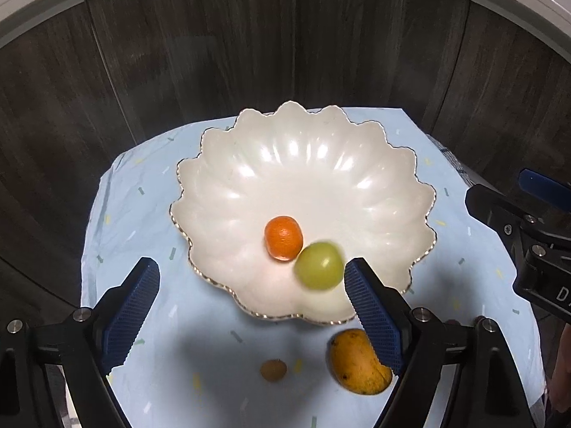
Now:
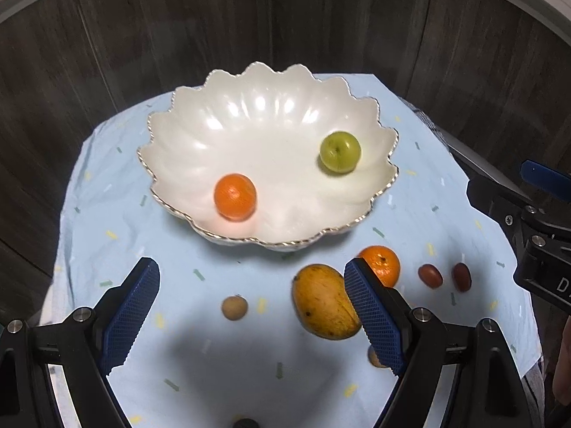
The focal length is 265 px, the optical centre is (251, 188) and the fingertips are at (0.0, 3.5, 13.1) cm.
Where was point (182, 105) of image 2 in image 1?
[211, 151]
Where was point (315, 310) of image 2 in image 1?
[352, 374]
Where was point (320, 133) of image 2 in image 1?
[354, 182]
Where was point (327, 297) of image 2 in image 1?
[363, 363]
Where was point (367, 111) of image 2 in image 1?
[404, 163]
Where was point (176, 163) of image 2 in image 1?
[207, 216]
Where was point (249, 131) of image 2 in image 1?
[282, 178]
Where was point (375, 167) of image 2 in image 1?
[412, 228]
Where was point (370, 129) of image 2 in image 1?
[407, 183]
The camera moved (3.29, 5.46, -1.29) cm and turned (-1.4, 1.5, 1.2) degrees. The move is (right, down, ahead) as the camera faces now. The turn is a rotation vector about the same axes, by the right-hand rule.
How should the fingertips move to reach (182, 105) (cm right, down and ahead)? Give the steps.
Match in image 1: (211, 151)
Lens distortion: too large to triangulate
Estimated depth ≈ 32.9 cm
Right of the camera ≈ -9.1 cm
Down from the camera ≈ -10.9 cm
From the fingertips = (right, down, depth) − fingertips = (-9.1, -10.9, 32.9) − (0.0, 3.5, 13.1) = (-9.1, -14.4, 19.8) cm
Would closing now pinch that exact spot? no
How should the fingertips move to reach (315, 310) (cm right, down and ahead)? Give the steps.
Match in image 1: (352, 374)
Lens distortion: too large to triangulate
Estimated depth ≈ 19.0 cm
Right of the camera ≈ 5.1 cm
Down from the camera ≈ 9.7 cm
From the fingertips = (right, down, depth) − fingertips = (5.1, 9.7, 19.0) − (0.0, 3.5, 13.1) = (5.1, 6.2, 5.9) cm
Would closing now pinch that exact spot? no
